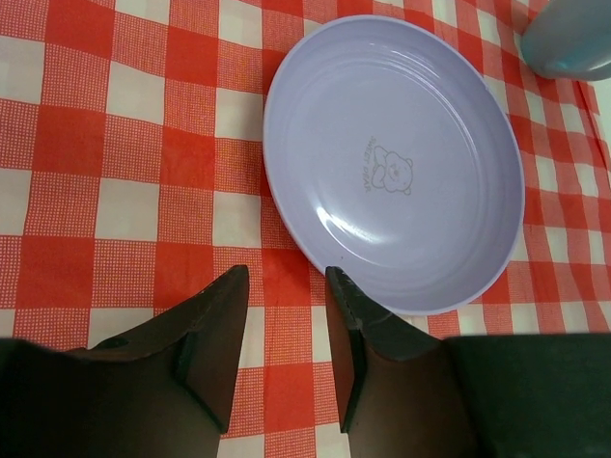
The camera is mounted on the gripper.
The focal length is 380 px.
Is the spot at pixel 68,336 at less than 30 cm from the camera? Yes or no? Answer: yes
distance from camera to the spot at pixel 47,350? [cm] Answer: 3.8 cm from the camera.
In this photo, does the spot at pixel 501,176 lie less than 60 cm from the point the shot was taken from? Yes or no? Answer: yes
I need to know which is nearer the camera, the spot at pixel 45,143 or the spot at pixel 337,216. Answer: That would be the spot at pixel 45,143.
Would you say the spot at pixel 266,241 lies more than 10 cm from where the camera is? Yes or no? Answer: yes
how far is it the spot at pixel 47,350 to the spot at pixel 501,176
[cm] Answer: Roughly 30.2 cm.
